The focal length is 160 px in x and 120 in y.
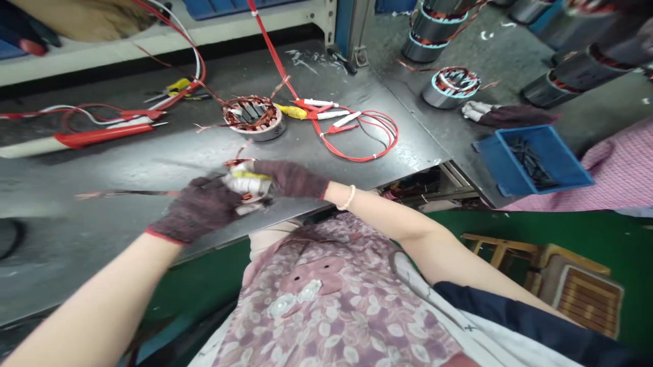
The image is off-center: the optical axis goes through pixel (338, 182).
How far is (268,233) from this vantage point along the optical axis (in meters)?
0.46

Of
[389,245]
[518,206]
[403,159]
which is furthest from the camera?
[518,206]

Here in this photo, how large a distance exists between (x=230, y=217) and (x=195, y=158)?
9.08 inches

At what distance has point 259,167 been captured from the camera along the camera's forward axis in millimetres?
232

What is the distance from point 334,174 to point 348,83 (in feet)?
1.17

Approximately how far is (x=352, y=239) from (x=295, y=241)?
145 millimetres

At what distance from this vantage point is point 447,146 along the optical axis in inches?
16.02

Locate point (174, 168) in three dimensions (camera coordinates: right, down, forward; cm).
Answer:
(-37.0, -4.2, 36.0)

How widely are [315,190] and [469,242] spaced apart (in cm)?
125.6

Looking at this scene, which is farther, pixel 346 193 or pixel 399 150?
pixel 399 150

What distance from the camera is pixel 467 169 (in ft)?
1.29

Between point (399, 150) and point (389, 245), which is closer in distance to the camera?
point (389, 245)

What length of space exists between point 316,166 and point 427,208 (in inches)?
21.28

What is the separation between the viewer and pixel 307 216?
3.092ft

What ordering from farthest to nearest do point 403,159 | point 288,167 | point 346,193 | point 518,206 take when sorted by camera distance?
point 518,206 → point 403,159 → point 346,193 → point 288,167

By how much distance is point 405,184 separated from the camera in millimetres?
917

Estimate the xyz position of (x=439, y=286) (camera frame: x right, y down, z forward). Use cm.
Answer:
(10.9, 15.0, 17.3)

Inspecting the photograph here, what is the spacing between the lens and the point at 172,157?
36.8cm

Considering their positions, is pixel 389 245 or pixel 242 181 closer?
pixel 242 181

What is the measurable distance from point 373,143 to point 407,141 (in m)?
0.09

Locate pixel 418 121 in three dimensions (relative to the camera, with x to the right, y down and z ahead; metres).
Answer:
(0.213, -0.216, 0.429)

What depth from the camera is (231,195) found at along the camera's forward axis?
0.26 meters

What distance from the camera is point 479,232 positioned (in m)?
1.14
